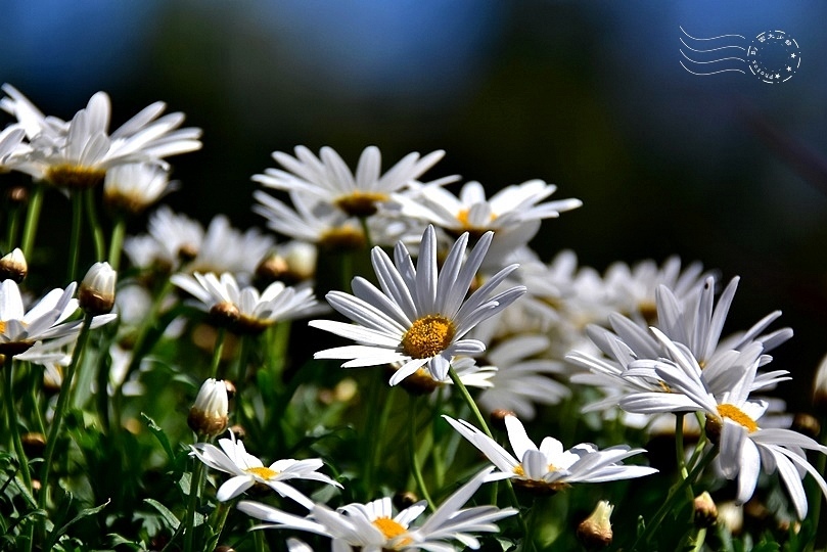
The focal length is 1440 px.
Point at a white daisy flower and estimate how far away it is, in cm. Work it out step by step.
Pixel: (685, 331)
Endpoints: (568, 360), (789, 329)
Span in pixels = sqrt((789 - 568)**2 + (360 - 329)**2) = 223 px
Actual span ~ 5.3 cm
Depth = focal length * actual span / span in pixels = 1440 * 5.3 / 223 = 34.2 cm
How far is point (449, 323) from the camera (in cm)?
34.1
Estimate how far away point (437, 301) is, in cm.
34.4
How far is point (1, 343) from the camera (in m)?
0.326
